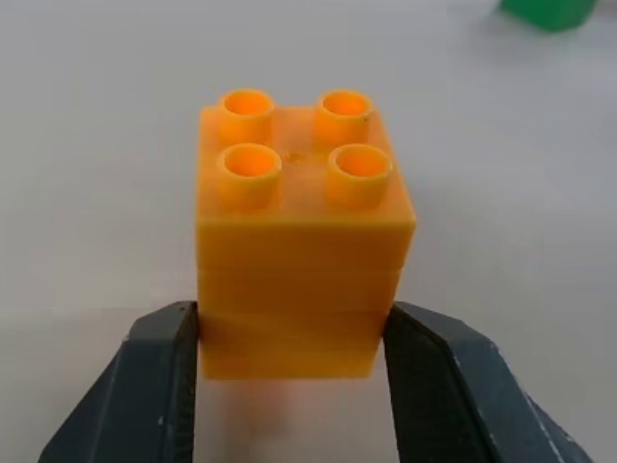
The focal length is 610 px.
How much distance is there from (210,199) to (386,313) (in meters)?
0.034

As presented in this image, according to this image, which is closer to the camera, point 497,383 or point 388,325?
point 497,383

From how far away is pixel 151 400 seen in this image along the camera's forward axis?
0.214 feet

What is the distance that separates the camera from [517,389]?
7.0 cm

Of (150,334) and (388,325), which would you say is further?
(388,325)

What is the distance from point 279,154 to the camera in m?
0.100

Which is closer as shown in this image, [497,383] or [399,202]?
[497,383]

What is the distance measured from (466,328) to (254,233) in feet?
0.106

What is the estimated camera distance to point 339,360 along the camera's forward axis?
0.108 m

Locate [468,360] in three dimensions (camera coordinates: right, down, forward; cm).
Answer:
(1.9, 1.6, 7.5)

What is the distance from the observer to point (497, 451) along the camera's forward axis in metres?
0.062

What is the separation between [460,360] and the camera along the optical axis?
0.245ft

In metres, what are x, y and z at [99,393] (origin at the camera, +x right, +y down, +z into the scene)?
(-0.025, 0.019, 0.068)

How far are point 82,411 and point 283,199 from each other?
42 millimetres

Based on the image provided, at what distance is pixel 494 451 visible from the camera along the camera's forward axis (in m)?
0.062

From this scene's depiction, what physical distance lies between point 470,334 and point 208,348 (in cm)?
4.5

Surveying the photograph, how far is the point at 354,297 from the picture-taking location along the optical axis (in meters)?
0.097

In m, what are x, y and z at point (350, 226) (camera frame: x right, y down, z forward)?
(0.006, -0.001, 0.088)

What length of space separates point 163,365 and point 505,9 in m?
0.273

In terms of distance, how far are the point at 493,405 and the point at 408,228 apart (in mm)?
30

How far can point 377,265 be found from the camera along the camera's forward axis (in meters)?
0.093
